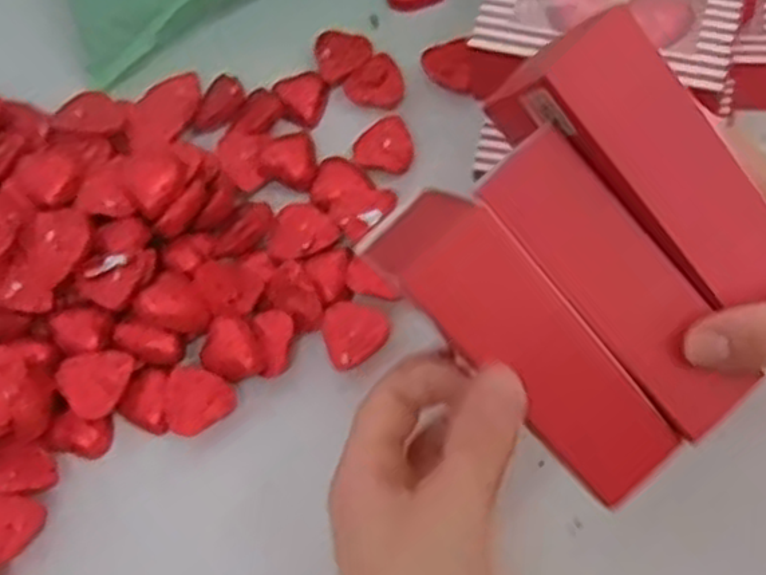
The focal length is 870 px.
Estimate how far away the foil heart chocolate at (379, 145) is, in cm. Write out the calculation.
Edge pixels: (352, 149), (414, 149)
Physical size ~ 3.3 cm
Apparent size = 414 - 352 = 62 px
Distance from the camera = focal length * physical size / apparent size = 870 * 3.3 / 62 = 46.3 cm
